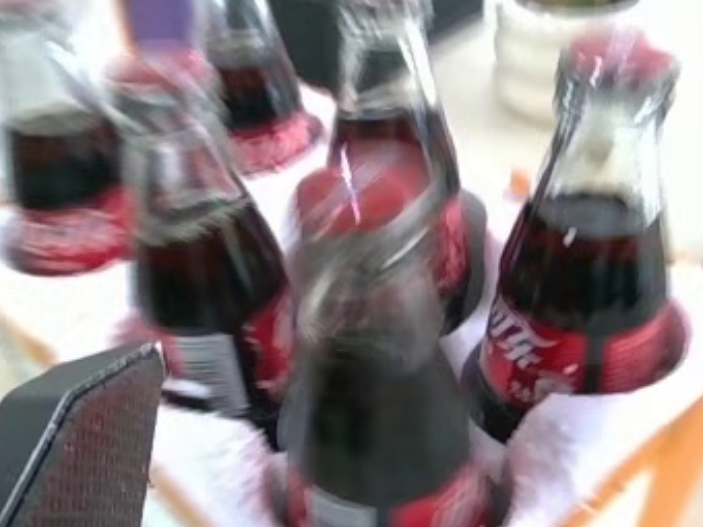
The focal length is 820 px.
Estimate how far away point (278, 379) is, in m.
0.24
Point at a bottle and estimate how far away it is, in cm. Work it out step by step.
Pixel: (582, 325)
Edges: (559, 392), (664, 54)
Span in the image = √((664 − 559)² + (392 − 54)²) = 354 px
True span ≈ 9.2 cm
Depth = focal length × true span / span in the image = 820 × 9.2 / 354 = 21.3 cm
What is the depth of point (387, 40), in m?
0.25
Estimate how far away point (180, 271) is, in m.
0.23
